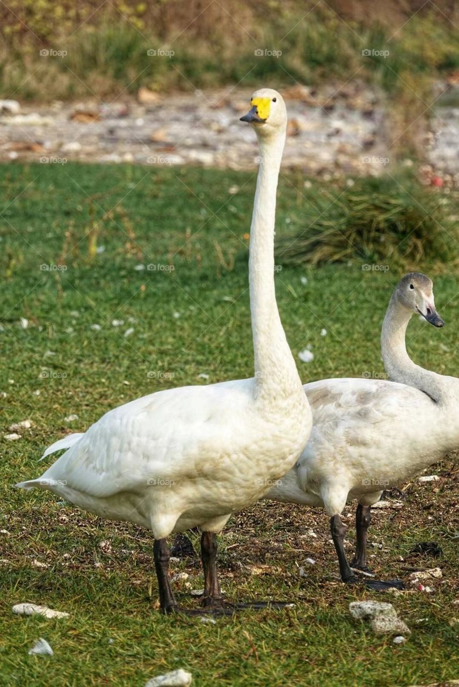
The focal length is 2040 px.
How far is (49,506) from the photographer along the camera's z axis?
10.9 metres

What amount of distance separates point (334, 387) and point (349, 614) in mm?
1922

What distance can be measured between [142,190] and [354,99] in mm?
11529

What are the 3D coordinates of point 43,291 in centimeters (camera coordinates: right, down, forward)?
(-170, -47, 1861)

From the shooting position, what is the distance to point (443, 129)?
32656 mm

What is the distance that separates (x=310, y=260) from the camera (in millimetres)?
20562

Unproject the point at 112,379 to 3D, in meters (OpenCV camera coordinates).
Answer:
(-0.86, 0.26, 14.88)

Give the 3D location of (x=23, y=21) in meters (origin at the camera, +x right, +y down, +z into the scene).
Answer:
(-3.95, -6.19, 39.09)

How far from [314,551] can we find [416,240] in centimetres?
1047

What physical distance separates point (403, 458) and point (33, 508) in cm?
238

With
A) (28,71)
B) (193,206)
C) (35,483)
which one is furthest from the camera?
(28,71)

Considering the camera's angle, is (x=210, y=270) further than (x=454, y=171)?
No

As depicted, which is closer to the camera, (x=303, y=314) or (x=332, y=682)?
(x=332, y=682)

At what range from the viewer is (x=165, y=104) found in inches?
1432

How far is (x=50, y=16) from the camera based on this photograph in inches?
1556

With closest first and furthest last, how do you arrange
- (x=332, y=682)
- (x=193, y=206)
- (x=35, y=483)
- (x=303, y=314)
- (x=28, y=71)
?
(x=332, y=682), (x=35, y=483), (x=303, y=314), (x=193, y=206), (x=28, y=71)

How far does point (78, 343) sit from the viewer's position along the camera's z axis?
1627cm

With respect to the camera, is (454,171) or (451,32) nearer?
(454,171)

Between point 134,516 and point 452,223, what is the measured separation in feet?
41.4

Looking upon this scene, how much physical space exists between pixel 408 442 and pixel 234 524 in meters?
1.70

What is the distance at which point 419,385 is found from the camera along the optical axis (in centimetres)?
1003

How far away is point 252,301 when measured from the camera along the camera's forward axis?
8430 millimetres

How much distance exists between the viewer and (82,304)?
59.0 feet
